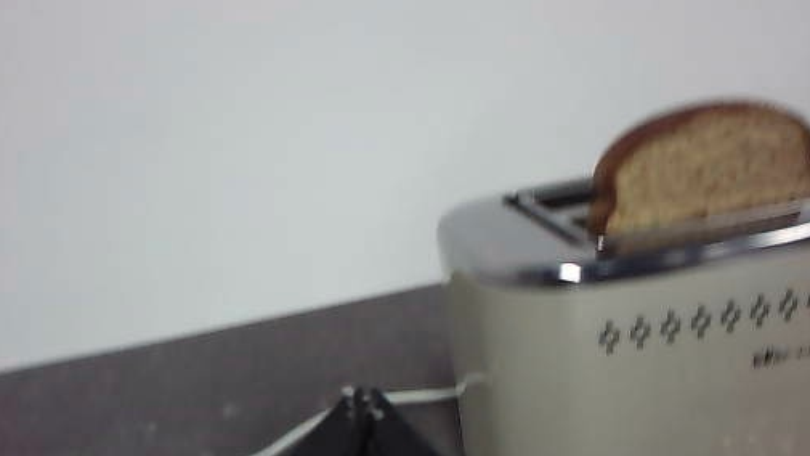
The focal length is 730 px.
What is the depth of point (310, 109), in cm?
72.8
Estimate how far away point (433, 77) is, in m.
0.741
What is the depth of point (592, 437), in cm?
32.9
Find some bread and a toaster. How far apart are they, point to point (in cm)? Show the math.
Bread: pixel (730, 154), depth ≈ 32.4 cm
Toaster: pixel (663, 379), depth ≈ 32.0 cm
Difference in the image plane ≈ 10.4 cm
Depth difference = 32.4 − 32.0 = 0.4 cm
Straight-line distance = √(difference in the image plane² + depth difference²) = √(10.4² + 0.4²) = 10.4 cm
